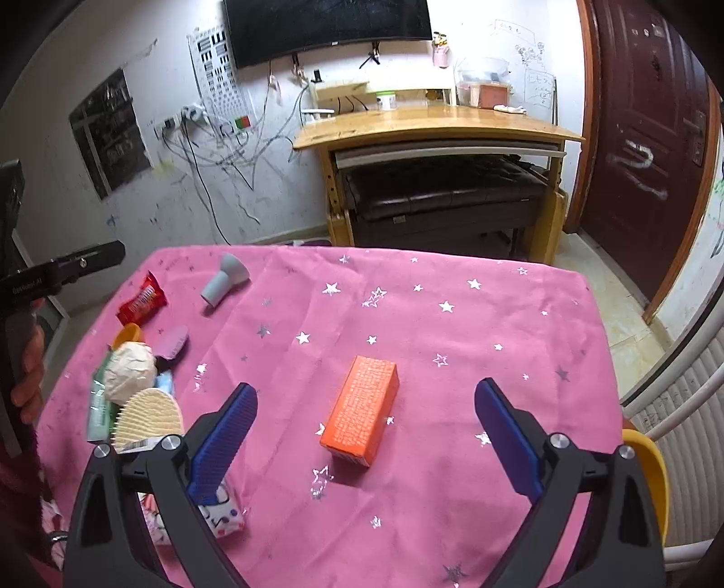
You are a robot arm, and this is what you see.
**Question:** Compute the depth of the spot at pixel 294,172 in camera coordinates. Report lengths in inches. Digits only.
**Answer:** 53.4

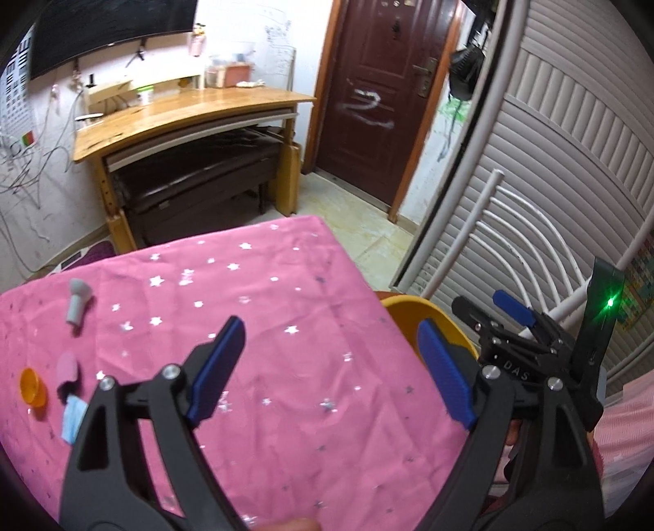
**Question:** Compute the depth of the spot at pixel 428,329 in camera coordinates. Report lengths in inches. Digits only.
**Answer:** 4.0

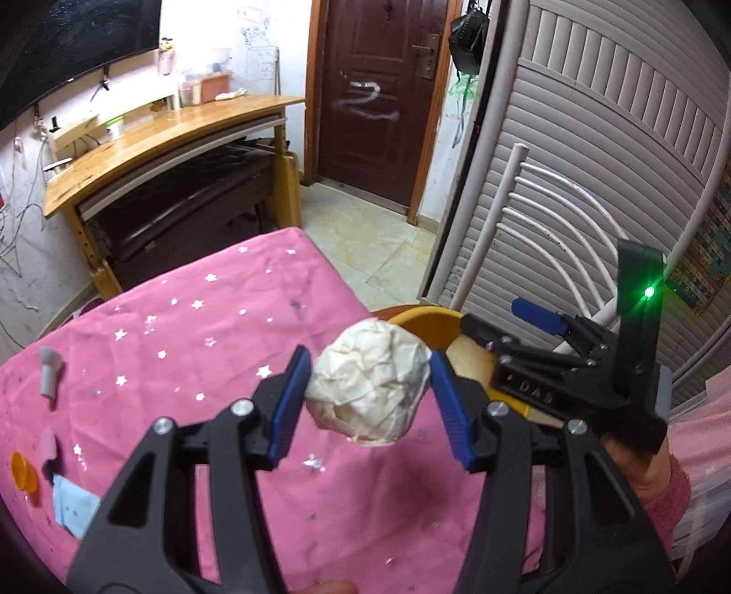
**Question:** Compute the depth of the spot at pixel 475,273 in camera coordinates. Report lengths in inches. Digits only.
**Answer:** 24.7

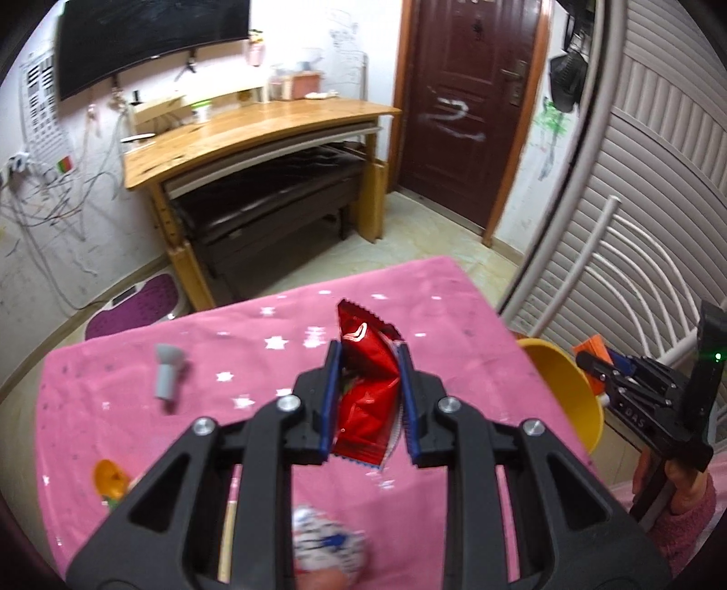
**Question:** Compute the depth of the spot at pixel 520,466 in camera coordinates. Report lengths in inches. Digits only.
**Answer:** 2.2

